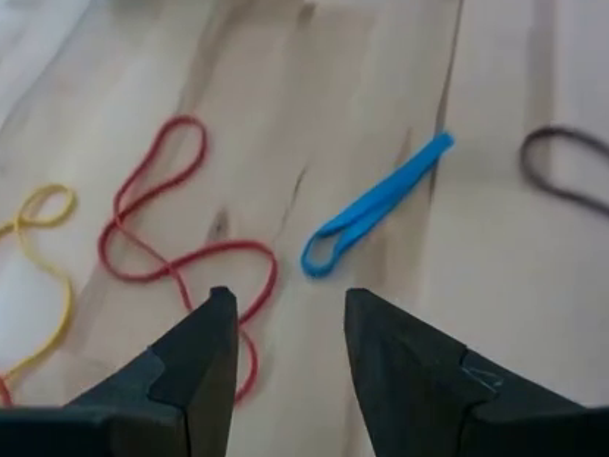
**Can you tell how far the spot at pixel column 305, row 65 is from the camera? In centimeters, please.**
Looks like 25.1 centimeters.

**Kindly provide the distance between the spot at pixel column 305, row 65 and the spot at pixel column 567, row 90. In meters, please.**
It's about 0.121 meters.

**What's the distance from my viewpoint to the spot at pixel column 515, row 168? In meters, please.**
Depth: 0.207 meters.

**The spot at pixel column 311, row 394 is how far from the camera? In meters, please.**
Roughly 0.166 meters.

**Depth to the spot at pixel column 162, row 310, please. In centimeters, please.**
Maybe 18.5 centimeters.

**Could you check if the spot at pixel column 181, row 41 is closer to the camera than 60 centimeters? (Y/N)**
Y.

